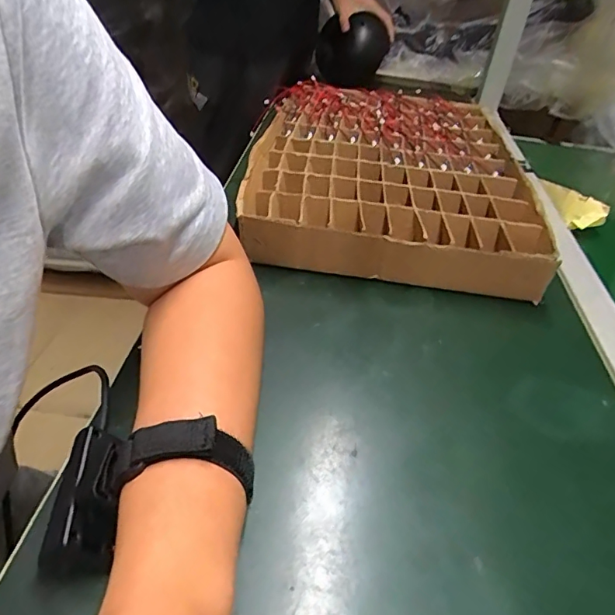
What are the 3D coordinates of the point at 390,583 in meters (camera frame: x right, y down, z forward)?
(0.046, 0.153, 0.260)

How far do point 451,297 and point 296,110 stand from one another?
400 mm

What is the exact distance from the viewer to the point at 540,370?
395 millimetres

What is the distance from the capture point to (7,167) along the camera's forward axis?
0.711 ft

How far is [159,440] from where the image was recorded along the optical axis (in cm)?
24.4

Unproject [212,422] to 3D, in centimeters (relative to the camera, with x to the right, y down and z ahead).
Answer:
(-5.0, 6.0, 25.1)

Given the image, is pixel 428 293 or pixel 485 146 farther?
pixel 485 146

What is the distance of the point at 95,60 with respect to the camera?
0.788 ft

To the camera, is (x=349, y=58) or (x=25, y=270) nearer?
(x=25, y=270)

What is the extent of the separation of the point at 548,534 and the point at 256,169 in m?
0.488

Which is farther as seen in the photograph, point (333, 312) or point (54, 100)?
point (333, 312)

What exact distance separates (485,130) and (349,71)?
0.362 metres

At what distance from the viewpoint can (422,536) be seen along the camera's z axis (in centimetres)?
28.0

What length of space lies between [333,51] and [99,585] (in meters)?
0.944

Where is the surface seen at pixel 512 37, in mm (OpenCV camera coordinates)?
(350, -461, 816)

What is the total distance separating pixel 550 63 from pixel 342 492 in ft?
3.261

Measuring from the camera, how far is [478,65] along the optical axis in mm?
958

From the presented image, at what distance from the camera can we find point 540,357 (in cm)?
41.3

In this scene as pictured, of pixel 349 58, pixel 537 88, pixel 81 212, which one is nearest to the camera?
pixel 81 212

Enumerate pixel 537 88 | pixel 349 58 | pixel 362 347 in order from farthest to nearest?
pixel 537 88
pixel 349 58
pixel 362 347

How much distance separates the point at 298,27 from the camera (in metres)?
0.866

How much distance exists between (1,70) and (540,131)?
42.82 inches

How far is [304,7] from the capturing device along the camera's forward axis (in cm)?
87.1
